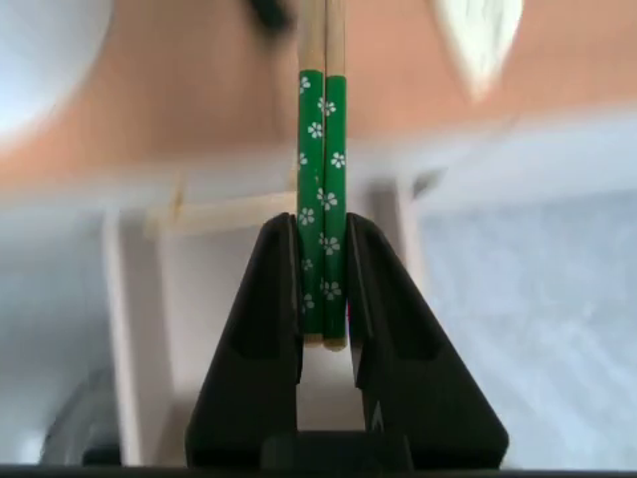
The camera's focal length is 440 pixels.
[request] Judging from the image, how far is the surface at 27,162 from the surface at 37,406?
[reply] About 0.988 metres.
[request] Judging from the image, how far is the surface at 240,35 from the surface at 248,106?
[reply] About 0.036 metres.
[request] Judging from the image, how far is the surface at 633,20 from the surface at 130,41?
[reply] About 0.247 metres.
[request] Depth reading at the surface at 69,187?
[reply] About 0.200 metres.
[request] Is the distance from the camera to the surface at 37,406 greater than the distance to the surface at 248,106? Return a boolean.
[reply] True
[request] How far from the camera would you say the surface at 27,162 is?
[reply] About 0.195 metres.
